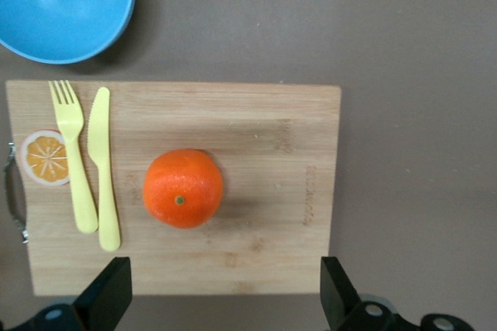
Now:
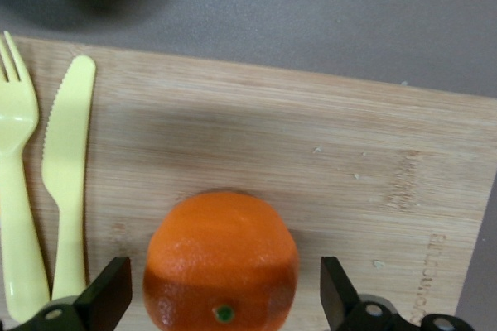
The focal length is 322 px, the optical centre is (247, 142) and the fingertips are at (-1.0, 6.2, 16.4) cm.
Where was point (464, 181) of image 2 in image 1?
[319, 133]
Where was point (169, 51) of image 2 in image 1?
[147, 79]
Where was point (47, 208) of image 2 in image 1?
[92, 169]
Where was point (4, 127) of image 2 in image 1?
[68, 127]
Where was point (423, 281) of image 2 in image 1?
[307, 195]
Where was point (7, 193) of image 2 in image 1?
[71, 162]
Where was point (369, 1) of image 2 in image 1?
[253, 39]
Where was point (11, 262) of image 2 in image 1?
[76, 199]
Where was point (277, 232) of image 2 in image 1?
[207, 164]
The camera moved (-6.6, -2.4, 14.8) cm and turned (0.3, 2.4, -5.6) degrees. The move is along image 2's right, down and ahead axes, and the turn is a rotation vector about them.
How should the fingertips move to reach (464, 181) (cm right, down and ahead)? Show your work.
Same point in image 1: (319, 133)
Lens distortion: small
Corrected for the turn = (319, 133) rotated by (-0.3, -2.4, 5.6) degrees = (305, 141)
Parallax in x = 305 - 464 = -159 px
Pixels from centre = 305 - 247 = 58 px
Depth = (focal length · move right - pixels from centre · move ahead) / parallax = (322 · (-6.6) - 58 · 14.8) / (-159) = (-2125.2 - 858.4) / (-159) = -2983.6 / (-159) = 18.8 cm
Right of the camera = (x - centre x) · depth / focal length = (464 - 247) · 18.8 / 322 = 12.7 cm
Down from the camera = (y - centre y) · depth / focal length = (181 - 142) · 18.8 / 322 = 2.3 cm
Offset = (right, down, depth) - fingertips = (12.7, 2.3, 18.8) - (-1.0, 6.2, 16.4) = (13.7, -3.9, 2.4) cm
Between the fingers? no
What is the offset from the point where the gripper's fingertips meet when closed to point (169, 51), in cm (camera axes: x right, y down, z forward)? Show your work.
Same point in image 1: (147, 79)
Lens distortion: small
Corrected for the turn = (147, 79) rotated by (-0.3, -2.4, 5.6) degrees = (139, 70)
Parallax in x = 139 - 169 = -30 px
Pixels from centre = 139 - 247 = -108 px
Depth = (focal length · move right - pixels from centre · move ahead) / parallax = (322 · (-6.6) - (-108) · 14.8) / (-30) = (-2125.2 - (-1598.4)) / (-30) = -526.8 / (-30) = 17.6 cm
Right of the camera = (x - centre x) · depth / focal length = (169 - 247) · 17.6 / 322 = -4.3 cm
Down from the camera = (y - centre y) · depth / focal length = (51 - 142) · 17.6 / 322 = -5.0 cm
Offset = (right, down, depth) - fingertips = (-4.3, -5.0, 17.6) - (-1.0, 6.2, 16.4) = (-3.3, -11.2, 1.2) cm
Between the fingers? no
